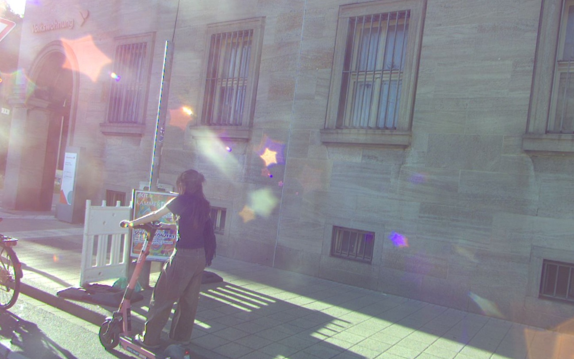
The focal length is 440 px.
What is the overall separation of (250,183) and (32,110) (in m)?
9.32

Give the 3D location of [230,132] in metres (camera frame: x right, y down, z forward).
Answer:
(-1.15, -0.93, 9.15)

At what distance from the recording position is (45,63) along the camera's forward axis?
1411 cm

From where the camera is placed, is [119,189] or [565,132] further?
[119,189]

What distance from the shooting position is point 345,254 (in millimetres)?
7716

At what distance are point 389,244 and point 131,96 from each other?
7.99 m

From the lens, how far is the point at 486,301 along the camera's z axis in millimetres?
6106

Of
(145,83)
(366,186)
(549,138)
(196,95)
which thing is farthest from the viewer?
(145,83)

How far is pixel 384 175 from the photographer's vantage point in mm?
7258

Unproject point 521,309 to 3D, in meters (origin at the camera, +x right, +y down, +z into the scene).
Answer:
(3.29, 1.74, 5.84)

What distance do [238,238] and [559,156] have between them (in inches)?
228

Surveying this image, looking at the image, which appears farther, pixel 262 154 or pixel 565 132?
pixel 262 154

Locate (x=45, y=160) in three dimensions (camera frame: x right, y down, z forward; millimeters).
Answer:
(-7903, -555, 14982)

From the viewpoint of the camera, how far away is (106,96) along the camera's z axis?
39.0ft

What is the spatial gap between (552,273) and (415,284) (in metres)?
1.92

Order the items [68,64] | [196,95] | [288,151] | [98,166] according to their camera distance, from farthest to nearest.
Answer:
[68,64] > [98,166] > [196,95] > [288,151]

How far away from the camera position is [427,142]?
6.90 m

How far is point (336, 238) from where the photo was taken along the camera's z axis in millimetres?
7727

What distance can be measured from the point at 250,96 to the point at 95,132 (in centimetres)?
531

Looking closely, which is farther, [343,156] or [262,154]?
[262,154]

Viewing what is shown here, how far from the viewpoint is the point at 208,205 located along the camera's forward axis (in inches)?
163

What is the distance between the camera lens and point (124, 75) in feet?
37.8

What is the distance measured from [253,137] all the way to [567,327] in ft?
20.3
